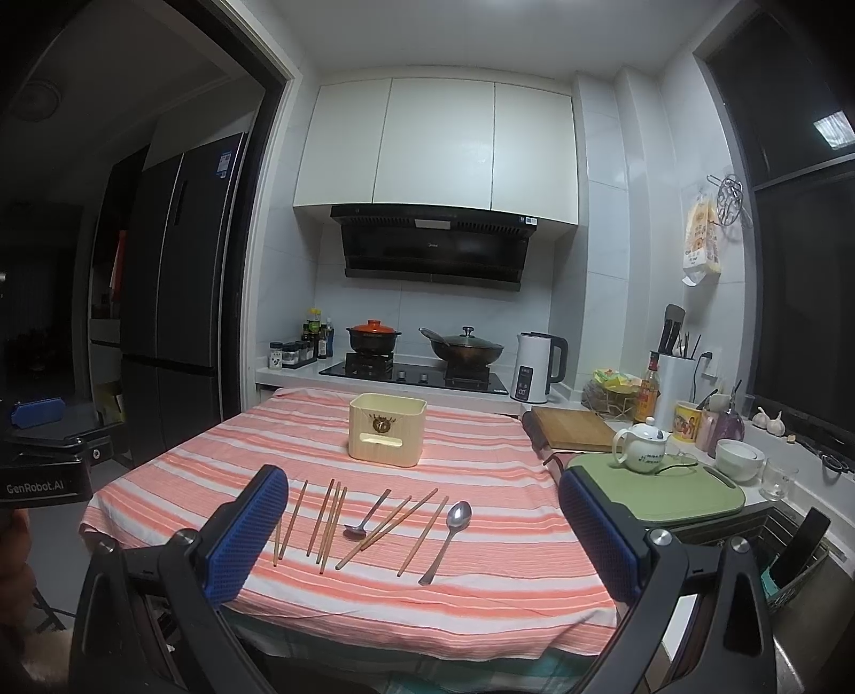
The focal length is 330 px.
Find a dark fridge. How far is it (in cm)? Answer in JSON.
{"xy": [177, 320], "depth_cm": 118.0}
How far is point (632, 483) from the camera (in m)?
0.51
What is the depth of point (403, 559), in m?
0.41
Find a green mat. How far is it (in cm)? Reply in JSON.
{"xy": [690, 499], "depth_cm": 41.9}
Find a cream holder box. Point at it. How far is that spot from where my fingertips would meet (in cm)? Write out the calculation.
Where the fingertips would meet: at (424, 459), depth: about 12.9 cm
Cream holder box: at (388, 430), depth: about 70.4 cm
Ahead = object depth - fingertip depth = 70.4 - 12.9 = 57.5 cm
Right of the fingertips: about -7.5 cm
Down from the fingertips: about 9.7 cm
Total distance = sqrt(ahead^2 + right^2 + down^2) = sqrt(57.5^2 + (-7.5)^2 + 9.7^2) = 58.8 cm
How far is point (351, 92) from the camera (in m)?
1.17
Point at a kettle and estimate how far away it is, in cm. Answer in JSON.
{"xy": [535, 373], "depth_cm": 111.0}
